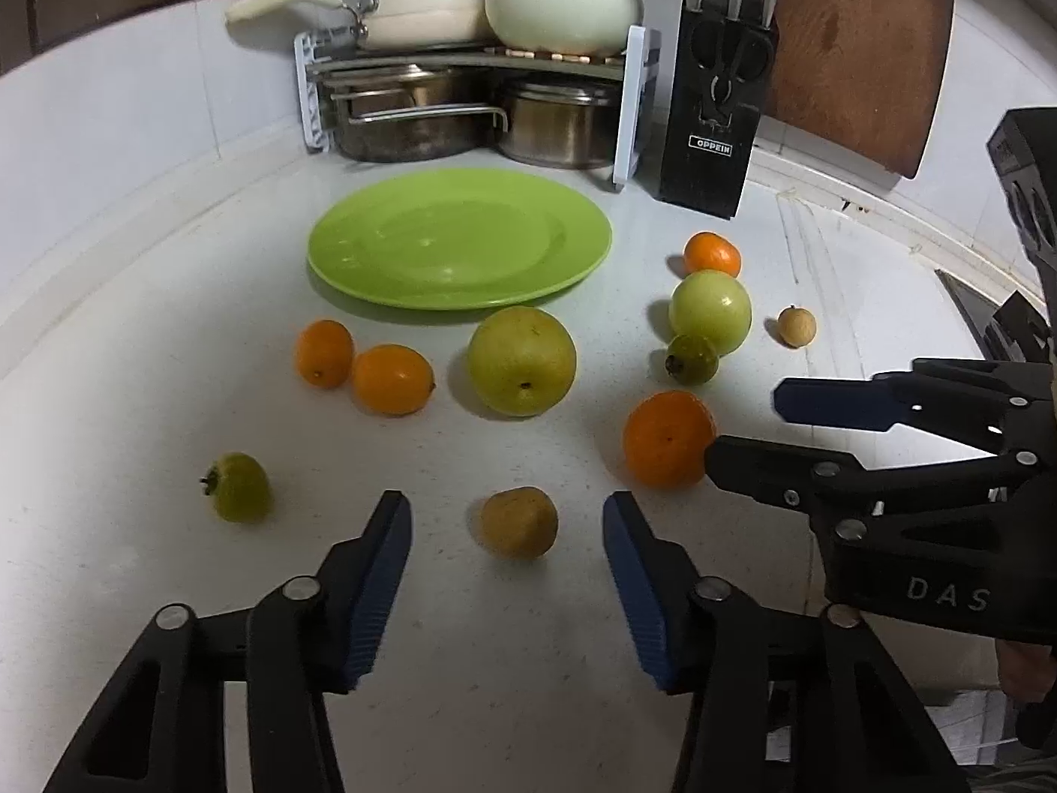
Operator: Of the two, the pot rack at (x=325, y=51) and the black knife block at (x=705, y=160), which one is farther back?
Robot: the pot rack
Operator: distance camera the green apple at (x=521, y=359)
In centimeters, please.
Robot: around 18.8cm
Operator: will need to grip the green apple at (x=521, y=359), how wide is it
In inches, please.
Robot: around 1.8in
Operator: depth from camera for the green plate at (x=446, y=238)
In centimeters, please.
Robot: around 33.0cm
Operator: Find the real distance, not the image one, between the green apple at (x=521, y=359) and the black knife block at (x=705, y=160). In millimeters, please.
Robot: around 324mm
